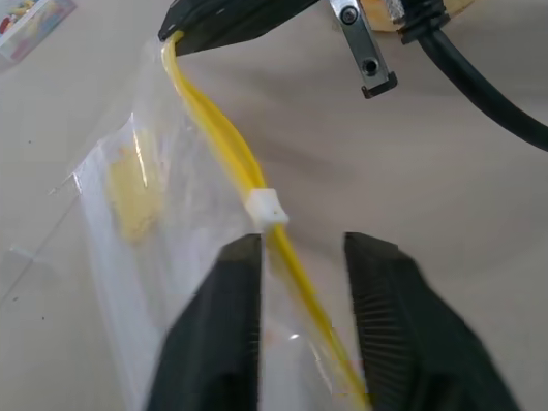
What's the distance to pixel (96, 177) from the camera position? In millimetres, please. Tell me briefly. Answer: Depth: 251 millimetres.
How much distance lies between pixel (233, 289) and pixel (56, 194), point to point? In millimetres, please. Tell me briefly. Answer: About 230 millimetres apart.
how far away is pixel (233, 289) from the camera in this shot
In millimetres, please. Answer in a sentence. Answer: That's 71 millimetres.
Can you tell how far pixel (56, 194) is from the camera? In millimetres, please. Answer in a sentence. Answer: It's roughly 257 millimetres from the lens.
